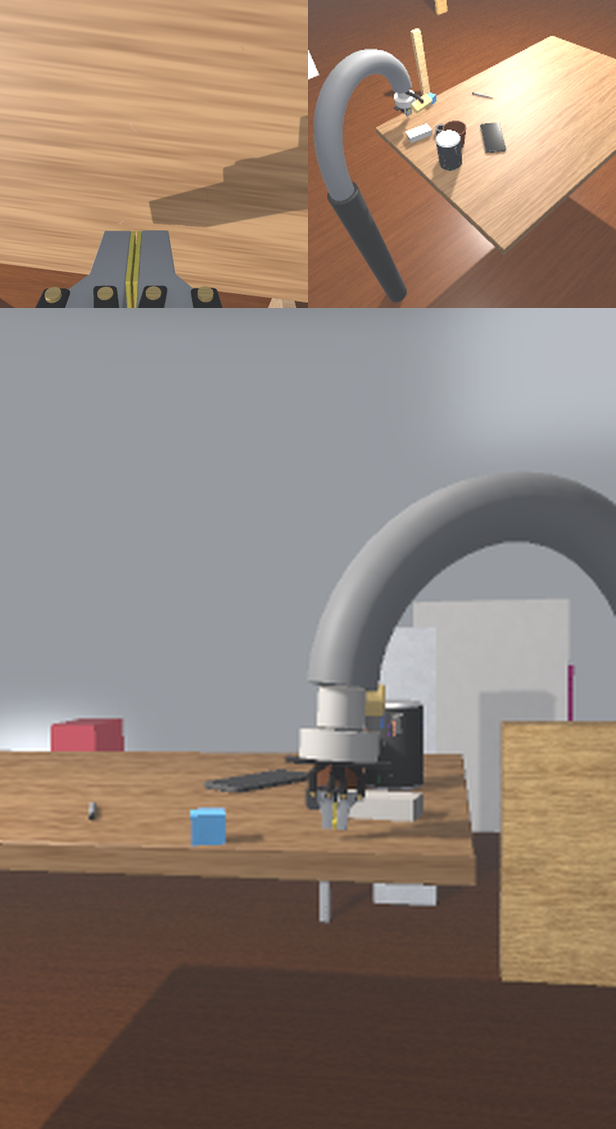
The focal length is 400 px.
Operator: What distance separates point <149, 158> from the camera in cm? Round it. Return JSON.
Robot: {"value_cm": 14}
Operator: How much distance separates the camera from point <119, 144> in cm? Round it. Return JSON.
Robot: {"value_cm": 14}
Operator: What depth would a depth sensor at the camera report for point <46, 109> in cm? Round it. Return JSON.
Robot: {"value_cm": 13}
